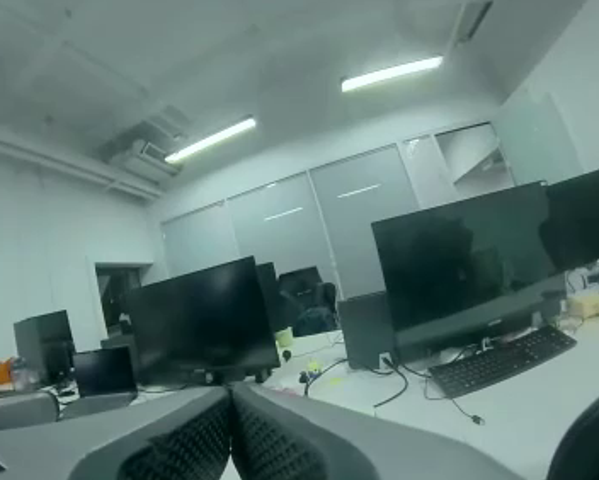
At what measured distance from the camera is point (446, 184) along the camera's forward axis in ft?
11.309

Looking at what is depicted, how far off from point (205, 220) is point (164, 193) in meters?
0.990

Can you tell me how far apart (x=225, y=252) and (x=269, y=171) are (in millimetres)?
1390

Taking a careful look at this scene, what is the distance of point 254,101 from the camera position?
3708mm

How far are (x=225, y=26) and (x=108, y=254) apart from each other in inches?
127.63

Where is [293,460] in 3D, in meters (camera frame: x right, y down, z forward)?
(0.002, 0.066, 0.064)

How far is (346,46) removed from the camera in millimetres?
3233

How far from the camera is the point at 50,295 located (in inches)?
74.40

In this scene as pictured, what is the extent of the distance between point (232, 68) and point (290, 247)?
98.76 inches

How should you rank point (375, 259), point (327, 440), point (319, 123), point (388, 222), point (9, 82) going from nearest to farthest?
point (327, 440), point (388, 222), point (9, 82), point (375, 259), point (319, 123)

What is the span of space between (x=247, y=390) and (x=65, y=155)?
3528 millimetres

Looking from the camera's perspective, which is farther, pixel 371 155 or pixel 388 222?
pixel 371 155

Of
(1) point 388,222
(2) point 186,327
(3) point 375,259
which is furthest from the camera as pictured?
(3) point 375,259

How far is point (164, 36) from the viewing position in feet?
6.857

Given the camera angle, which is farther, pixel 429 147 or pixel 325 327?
pixel 429 147

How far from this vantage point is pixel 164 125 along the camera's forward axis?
3.296 m

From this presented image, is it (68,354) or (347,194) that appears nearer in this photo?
(68,354)

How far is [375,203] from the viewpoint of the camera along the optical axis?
3.554 metres

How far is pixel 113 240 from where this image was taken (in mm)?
3062

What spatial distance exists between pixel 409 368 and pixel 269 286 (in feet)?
2.641

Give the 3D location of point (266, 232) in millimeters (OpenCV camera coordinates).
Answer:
(-466, -112, 3700)

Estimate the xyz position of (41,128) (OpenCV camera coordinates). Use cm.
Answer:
(-301.2, -149.4, 202.9)

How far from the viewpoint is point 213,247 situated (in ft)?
12.408
